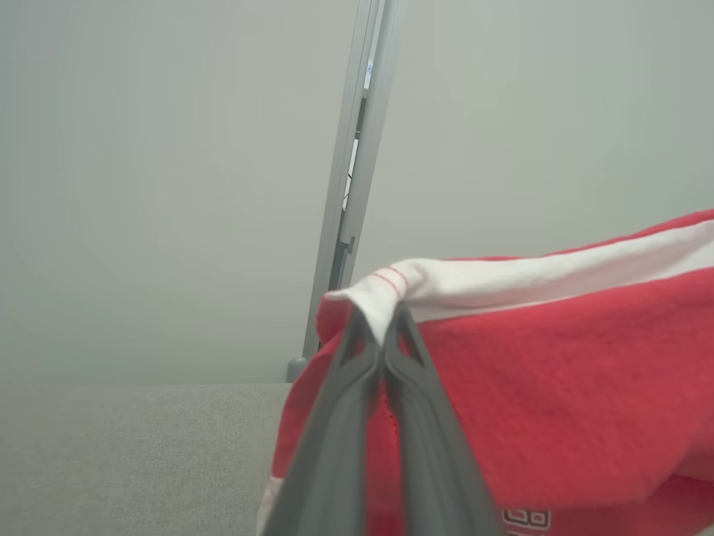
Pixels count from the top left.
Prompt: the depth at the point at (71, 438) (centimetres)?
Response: 31.0 cm

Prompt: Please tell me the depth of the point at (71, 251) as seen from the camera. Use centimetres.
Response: 56.5 cm

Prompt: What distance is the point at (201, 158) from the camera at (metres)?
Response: 0.565 m

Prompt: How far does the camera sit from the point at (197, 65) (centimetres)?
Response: 52.4 cm

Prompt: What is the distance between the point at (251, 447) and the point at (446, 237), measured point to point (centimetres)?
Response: 52.9 cm

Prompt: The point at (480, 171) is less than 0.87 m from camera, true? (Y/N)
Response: Y

